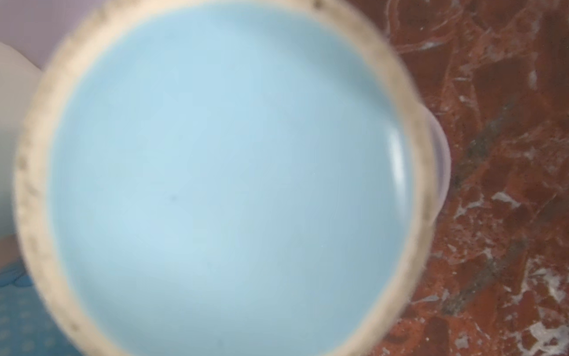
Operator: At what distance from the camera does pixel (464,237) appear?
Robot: Roughly 0.167 metres.
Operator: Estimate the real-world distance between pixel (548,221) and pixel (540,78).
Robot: Roughly 0.066 metres.
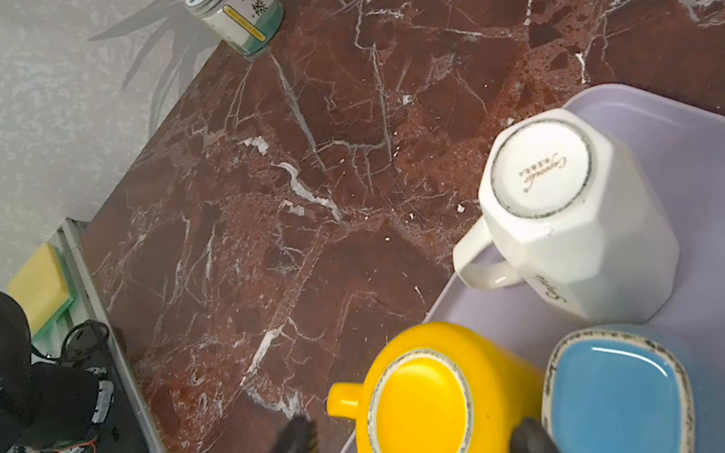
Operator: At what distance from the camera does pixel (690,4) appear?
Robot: Roughly 0.316 metres.
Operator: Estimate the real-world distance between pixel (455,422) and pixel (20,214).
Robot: Roughly 0.714 metres.
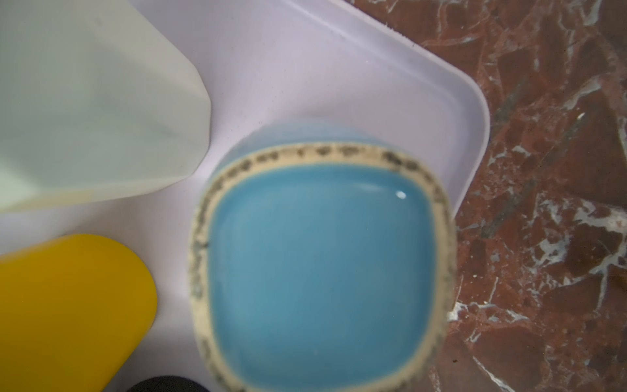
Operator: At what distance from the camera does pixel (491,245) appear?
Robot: Roughly 0.164 metres.
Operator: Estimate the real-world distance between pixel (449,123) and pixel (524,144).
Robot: Roughly 0.062 metres.
